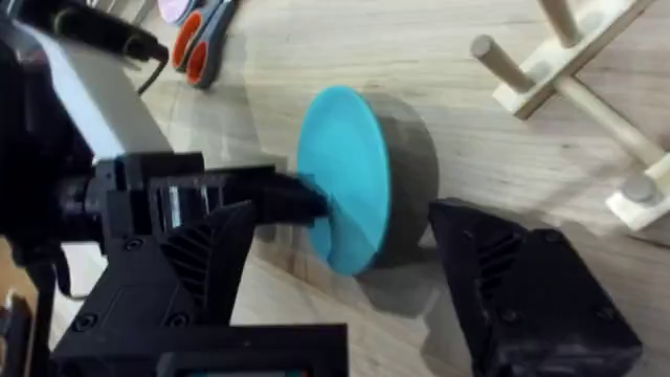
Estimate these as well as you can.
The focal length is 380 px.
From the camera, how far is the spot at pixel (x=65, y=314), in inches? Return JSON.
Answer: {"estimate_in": 25.4}
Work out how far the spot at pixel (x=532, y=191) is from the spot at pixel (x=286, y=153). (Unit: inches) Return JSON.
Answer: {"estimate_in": 7.2}
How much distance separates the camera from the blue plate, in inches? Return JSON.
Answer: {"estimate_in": 9.3}
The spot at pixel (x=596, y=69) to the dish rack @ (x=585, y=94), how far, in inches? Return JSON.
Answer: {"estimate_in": 0.7}
